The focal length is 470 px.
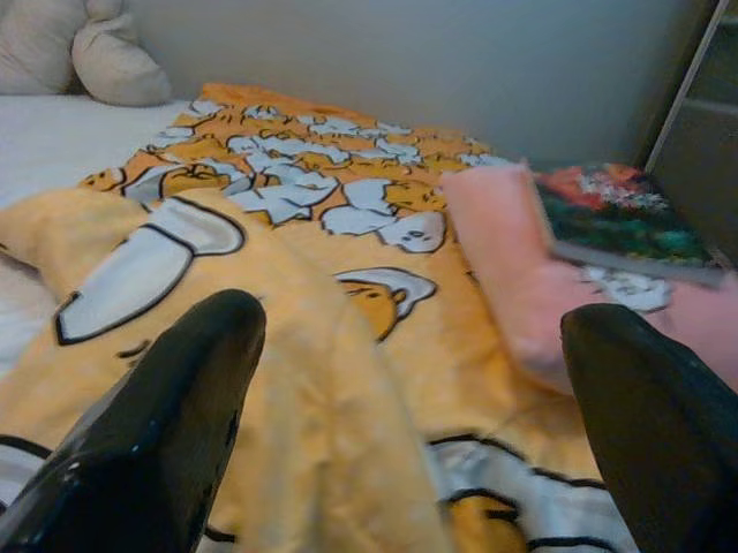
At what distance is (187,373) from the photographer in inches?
2.67

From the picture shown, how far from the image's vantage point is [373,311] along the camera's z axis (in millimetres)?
448

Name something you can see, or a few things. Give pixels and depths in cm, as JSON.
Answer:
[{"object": "pale stuffed toy", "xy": [81, 53], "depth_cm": 110.9}]

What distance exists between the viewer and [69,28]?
1096 millimetres

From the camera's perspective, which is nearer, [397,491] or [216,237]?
[397,491]

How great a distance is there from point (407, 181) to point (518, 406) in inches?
21.87

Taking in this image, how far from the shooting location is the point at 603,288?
0.371 meters

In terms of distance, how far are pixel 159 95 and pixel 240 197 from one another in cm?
72.1

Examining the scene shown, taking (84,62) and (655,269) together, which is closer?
(655,269)

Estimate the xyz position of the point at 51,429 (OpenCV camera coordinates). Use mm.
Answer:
(-201, 94, 293)

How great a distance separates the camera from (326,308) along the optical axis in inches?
13.47

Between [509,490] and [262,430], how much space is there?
0.578 feet

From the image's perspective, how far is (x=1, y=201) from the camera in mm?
584

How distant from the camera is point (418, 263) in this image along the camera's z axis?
1.813ft

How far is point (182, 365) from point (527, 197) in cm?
46.3

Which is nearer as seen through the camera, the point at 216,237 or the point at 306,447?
the point at 306,447

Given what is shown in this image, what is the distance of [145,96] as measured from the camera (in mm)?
1152

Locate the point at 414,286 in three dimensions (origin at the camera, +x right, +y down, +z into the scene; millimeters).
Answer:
(44, 9, 504)
